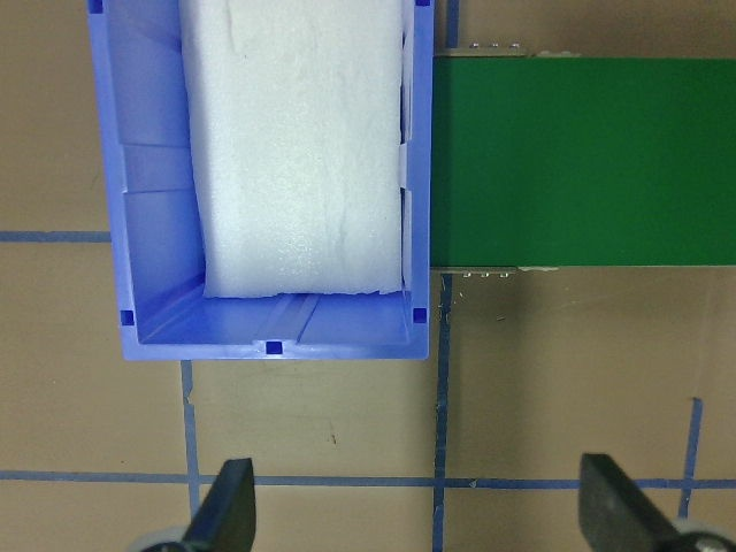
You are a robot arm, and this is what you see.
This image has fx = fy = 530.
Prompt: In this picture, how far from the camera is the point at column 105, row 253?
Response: ~46.9 centimetres

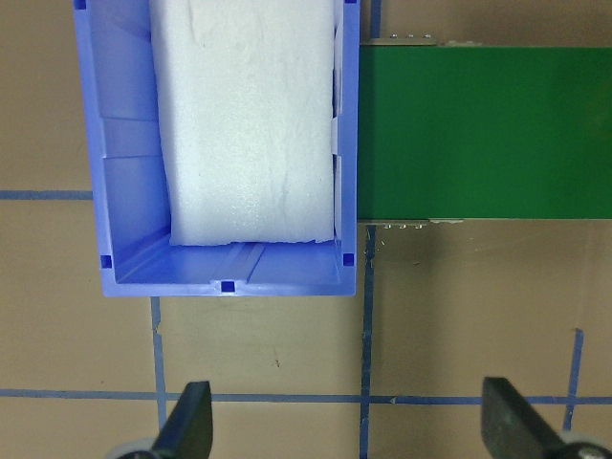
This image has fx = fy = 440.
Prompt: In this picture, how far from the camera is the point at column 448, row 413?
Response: ~51.7 centimetres

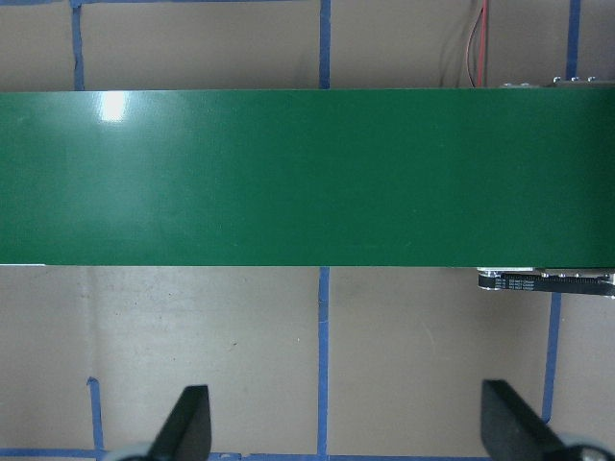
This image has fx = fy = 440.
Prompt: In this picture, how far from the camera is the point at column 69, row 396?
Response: ~47.5 centimetres

